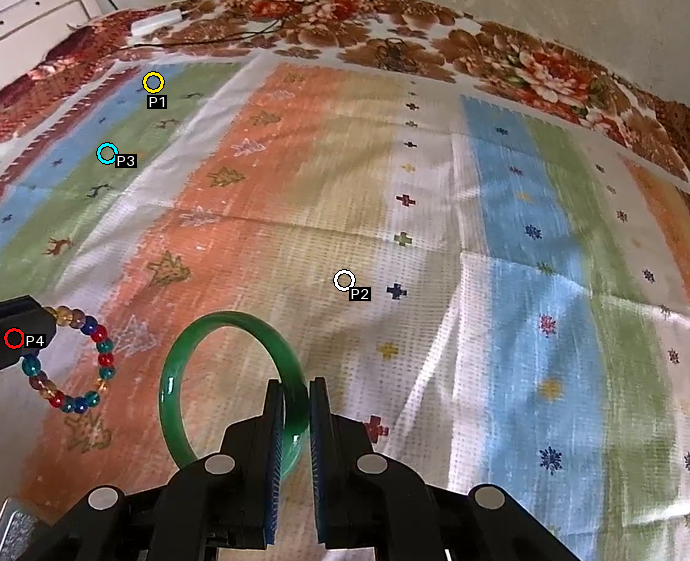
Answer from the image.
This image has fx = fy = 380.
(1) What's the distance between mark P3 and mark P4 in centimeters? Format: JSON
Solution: {"value_cm": 40.0}
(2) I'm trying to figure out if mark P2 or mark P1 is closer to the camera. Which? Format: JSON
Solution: {"value": "mark P2"}
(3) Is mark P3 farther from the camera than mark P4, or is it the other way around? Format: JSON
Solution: {"value": "mark P3"}
